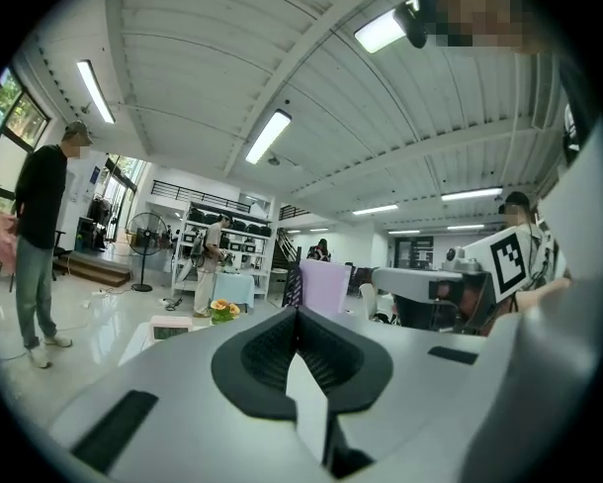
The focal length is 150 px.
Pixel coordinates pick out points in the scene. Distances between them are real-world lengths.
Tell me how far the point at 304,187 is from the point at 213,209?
2245 millimetres

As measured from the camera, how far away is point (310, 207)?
14.882 ft

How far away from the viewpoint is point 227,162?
2543 millimetres

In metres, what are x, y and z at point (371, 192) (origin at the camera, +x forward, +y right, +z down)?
(3.341, 1.703, -1.181)

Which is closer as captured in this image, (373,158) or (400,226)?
(373,158)

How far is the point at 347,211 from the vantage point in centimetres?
483.9

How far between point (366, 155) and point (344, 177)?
60.4 centimetres

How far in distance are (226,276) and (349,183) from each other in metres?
3.049

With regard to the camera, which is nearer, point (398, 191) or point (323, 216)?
point (398, 191)

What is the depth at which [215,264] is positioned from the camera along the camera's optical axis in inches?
77.90

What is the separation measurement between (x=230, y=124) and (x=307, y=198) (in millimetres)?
2874

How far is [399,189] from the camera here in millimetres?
2921

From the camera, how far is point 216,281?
2012 mm

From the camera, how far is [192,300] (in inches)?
86.94

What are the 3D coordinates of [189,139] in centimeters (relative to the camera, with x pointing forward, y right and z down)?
(193.7, -201.5, -184.1)

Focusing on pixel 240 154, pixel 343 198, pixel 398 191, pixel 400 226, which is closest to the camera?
pixel 240 154

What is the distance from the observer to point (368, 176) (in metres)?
2.726

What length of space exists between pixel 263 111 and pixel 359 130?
1309 millimetres

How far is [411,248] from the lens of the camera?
492.1 centimetres

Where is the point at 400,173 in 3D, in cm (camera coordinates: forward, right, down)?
(238.4, 189.6, -126.7)

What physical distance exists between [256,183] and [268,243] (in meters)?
1.595

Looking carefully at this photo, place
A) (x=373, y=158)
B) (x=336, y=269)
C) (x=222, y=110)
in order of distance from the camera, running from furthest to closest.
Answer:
(x=373, y=158) > (x=222, y=110) > (x=336, y=269)
